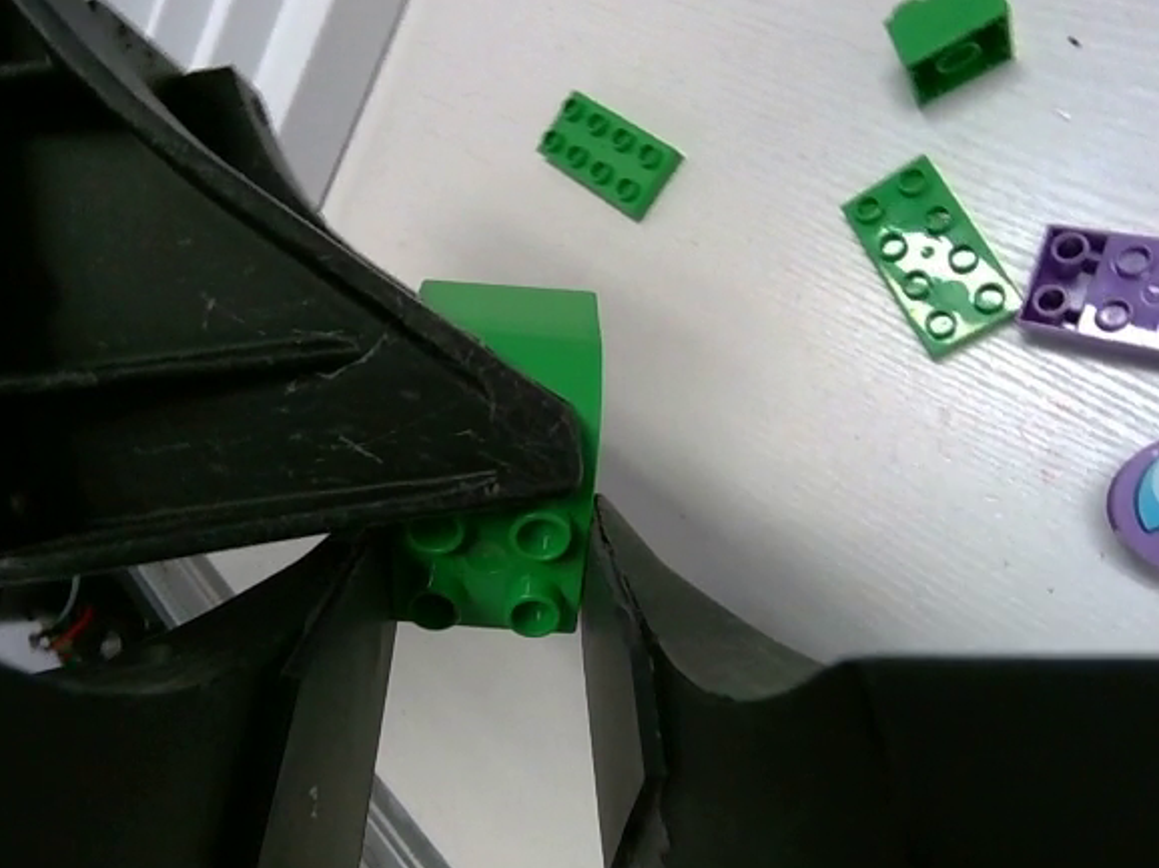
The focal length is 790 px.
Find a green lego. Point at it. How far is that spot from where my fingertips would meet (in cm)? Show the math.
Where the fingertips would meet: pixel (492, 512), depth ≈ 14.9 cm
Green lego: pixel (923, 243), depth ≈ 26.4 cm
Ahead = object depth − fingertip depth = 26.4 − 14.9 = 11.5 cm
Right of the fingertips ≈ 14.1 cm
Down from the fingertips ≈ -7.8 cm
Straight-line distance = √(ahead² + right² + down²) = √(11.5² + 14.1² + (-7.8)²) = 19.8 cm
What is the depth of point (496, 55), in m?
0.391
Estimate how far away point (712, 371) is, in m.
0.311
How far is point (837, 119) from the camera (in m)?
0.293
